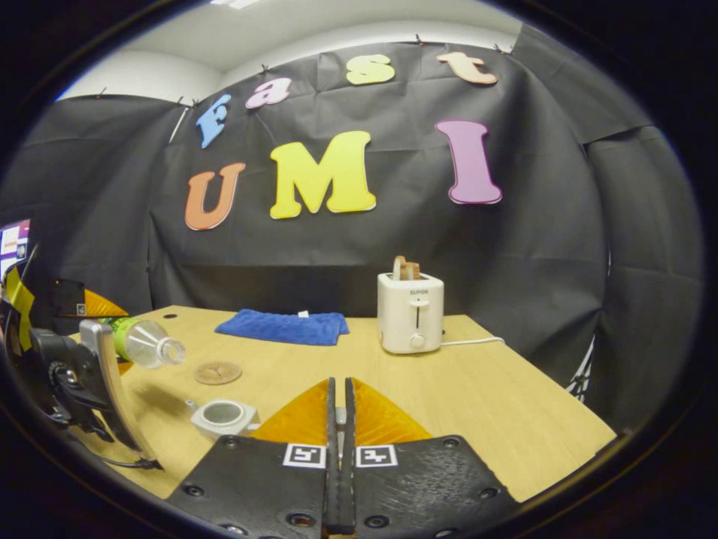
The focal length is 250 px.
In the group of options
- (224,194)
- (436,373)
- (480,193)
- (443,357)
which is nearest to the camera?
(436,373)

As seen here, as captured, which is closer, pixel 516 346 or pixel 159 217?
pixel 516 346

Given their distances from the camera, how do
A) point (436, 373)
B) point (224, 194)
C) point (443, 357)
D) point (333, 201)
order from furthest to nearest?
point (224, 194)
point (333, 201)
point (443, 357)
point (436, 373)

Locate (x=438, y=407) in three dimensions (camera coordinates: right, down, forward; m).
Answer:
(0.110, 0.208, 0.258)

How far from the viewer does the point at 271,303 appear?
751 millimetres

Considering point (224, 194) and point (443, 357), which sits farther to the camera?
point (224, 194)

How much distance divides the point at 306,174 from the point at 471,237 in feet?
1.82

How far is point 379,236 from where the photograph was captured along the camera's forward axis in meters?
0.67

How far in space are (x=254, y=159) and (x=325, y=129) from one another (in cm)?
29.9

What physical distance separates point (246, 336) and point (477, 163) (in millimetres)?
807

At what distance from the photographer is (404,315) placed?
1.447 feet

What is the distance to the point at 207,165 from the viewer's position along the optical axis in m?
0.82

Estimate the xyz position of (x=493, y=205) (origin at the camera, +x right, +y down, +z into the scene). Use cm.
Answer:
(37.3, -20.2, 56.4)

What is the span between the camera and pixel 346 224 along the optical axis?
2.275 ft

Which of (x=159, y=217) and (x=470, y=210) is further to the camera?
(x=159, y=217)

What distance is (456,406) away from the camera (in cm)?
25.2

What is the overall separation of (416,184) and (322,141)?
0.37 m

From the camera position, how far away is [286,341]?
1.716ft

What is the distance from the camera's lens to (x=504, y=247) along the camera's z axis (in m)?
0.58

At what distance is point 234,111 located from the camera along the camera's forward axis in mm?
793

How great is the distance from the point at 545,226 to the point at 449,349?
0.48 m

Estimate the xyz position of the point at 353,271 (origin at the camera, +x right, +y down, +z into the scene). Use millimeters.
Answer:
(-15, 6, 691)

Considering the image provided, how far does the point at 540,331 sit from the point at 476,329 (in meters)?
0.23
